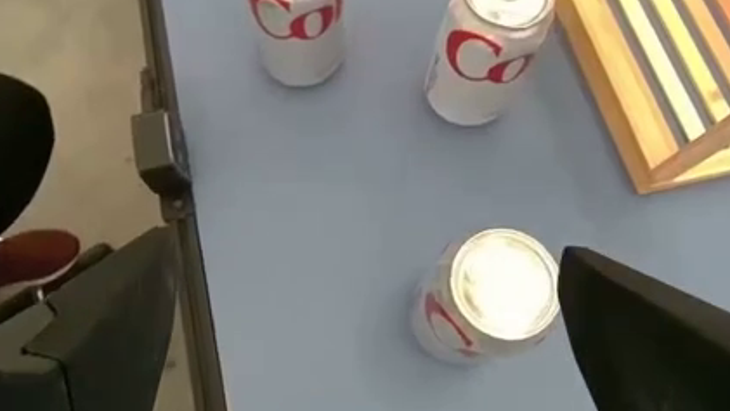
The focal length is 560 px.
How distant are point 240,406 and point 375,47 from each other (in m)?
0.29

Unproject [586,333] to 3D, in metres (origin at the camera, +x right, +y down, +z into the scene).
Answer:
(0.039, 0.022, 0.102)

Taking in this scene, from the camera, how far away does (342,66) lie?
0.45 meters

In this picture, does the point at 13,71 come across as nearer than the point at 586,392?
No

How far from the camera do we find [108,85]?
53.74 inches

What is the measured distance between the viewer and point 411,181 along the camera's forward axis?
419mm

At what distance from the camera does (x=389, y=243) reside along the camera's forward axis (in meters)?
0.40

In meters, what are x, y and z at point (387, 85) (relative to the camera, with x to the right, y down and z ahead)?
(0.017, -0.095, 0.443)

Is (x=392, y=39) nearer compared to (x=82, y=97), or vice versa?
(x=392, y=39)

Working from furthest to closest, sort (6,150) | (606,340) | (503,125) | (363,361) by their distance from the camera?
(6,150) > (503,125) > (363,361) > (606,340)

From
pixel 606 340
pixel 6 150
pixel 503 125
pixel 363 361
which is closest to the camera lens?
pixel 606 340

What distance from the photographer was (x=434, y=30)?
46.1 cm

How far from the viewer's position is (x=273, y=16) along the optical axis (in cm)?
35.8

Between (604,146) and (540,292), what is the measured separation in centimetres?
20.4

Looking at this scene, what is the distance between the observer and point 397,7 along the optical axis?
1.531ft

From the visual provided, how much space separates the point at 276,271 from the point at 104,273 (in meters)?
0.32

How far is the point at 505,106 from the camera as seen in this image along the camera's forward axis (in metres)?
0.41

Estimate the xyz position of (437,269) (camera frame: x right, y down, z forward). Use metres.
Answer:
(0.038, 0.033, 0.300)

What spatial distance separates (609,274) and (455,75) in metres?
0.29

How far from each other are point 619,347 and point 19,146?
33.19 inches

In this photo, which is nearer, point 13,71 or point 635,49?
point 635,49

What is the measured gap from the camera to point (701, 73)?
45.3 centimetres

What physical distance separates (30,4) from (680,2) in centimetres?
155.9
